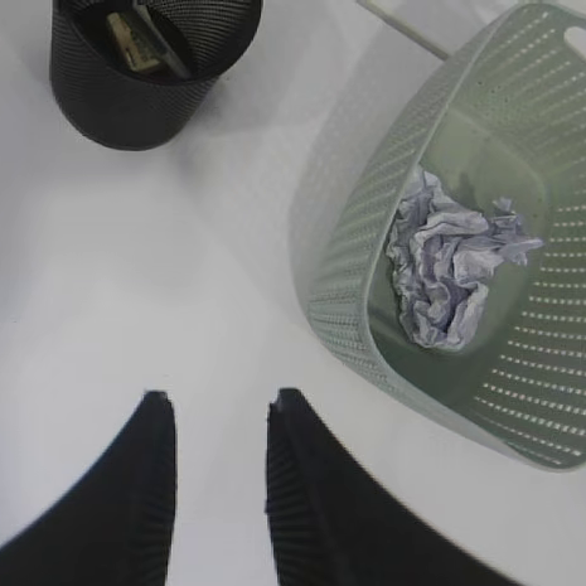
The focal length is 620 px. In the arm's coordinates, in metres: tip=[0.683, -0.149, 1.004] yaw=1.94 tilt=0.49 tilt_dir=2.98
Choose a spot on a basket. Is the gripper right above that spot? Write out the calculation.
Basket: pixel (518, 120)
Spot straight below the gripper: (108, 324)
Gap right in the picture ≈ 0.252 m
Gap up in the picture ≈ 0.119 m
Picture right, in the arm's axes = (cos(yaw), sin(yaw)) = (cos(1.94), sin(1.94)) = (-0.361, 0.933)
Picture up, in the arm's axes = (-sin(yaw), cos(yaw)) = (-0.933, -0.361)
Move = gap right × picture right + gap up × picture up = 0.252 × (-0.361, 0.933) + 0.119 × (-0.933, -0.361) = (-0.202, 0.192) m
New position = tip + move = (0.683, -0.149) + (-0.202, 0.192) = (0.481, 0.043) m
Distance to move = √((-0.202)² + 0.192²) = 0.279 m
Lined up (within 0.02 m)? 0.279 ≥ 0.02, so no
